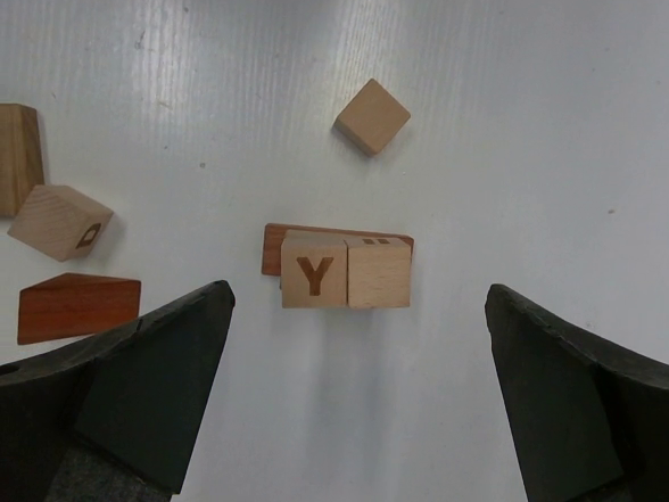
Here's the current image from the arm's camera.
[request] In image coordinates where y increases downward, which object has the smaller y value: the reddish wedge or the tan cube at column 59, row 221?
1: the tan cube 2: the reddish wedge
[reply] 1
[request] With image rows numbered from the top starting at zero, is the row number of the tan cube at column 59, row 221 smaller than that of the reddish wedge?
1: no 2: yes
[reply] 2
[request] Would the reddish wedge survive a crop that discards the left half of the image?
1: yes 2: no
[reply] 2
